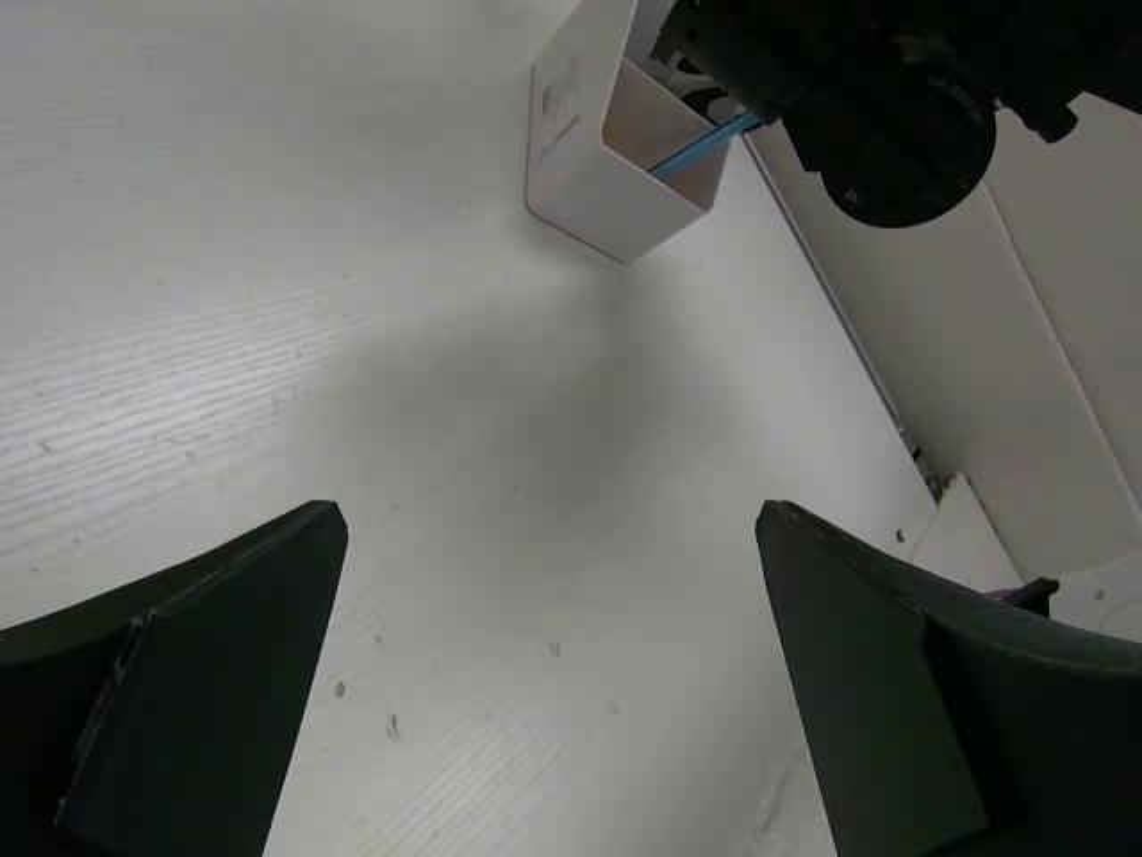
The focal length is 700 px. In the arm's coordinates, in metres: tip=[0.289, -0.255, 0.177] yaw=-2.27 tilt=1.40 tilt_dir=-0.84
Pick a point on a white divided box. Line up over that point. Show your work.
White divided box: pixel (604, 159)
Spot straight below the gripper: (294, 635)
Offset right in the picture ≈ 0.104 m
Offset up in the picture ≈ 0.262 m
Picture right, in the arm's axes = (cos(yaw), sin(yaw)) = (cos(-2.27), sin(-2.27)) = (-0.644, -0.765)
Picture up, in the arm's axes = (-sin(yaw), cos(yaw)) = (0.765, -0.644)
Move = offset right × picture right + offset up × picture up = 0.104 × (-0.644, -0.765) + 0.262 × (0.765, -0.644) = (0.133, -0.248) m
Goal = tip + move = (0.289, -0.255) + (0.133, -0.248) = (0.422, -0.503) m
Distance to move = √(0.133² + (-0.248)²) = 0.281 m
Lined up already (within 0.02 m)? 0.281 ≥ 0.02, so no
